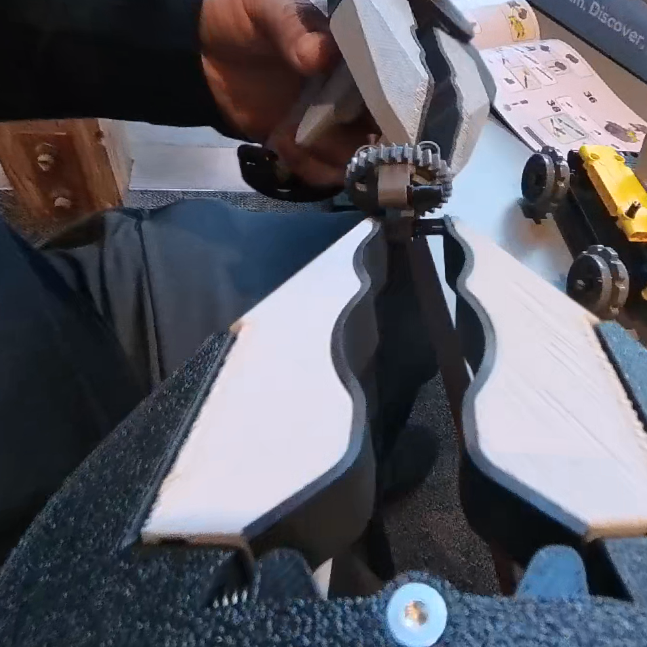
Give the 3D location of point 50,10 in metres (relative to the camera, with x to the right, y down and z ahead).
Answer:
(-0.135, -0.164, 0.290)

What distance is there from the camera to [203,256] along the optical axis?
0.383 meters

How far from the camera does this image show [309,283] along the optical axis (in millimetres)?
110

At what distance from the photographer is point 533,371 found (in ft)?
0.270

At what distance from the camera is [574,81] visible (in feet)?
1.264

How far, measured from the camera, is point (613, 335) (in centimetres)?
8.6

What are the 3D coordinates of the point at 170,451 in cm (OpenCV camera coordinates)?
(-1.9, 1.7, 7.9)

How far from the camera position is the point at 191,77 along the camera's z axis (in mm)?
282

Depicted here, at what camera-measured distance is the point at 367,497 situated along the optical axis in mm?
81

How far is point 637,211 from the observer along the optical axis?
244 millimetres

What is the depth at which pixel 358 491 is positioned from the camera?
74mm

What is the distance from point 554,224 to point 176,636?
0.978ft

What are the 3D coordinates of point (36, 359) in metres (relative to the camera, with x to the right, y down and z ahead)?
(-0.097, 0.010, 0.212)
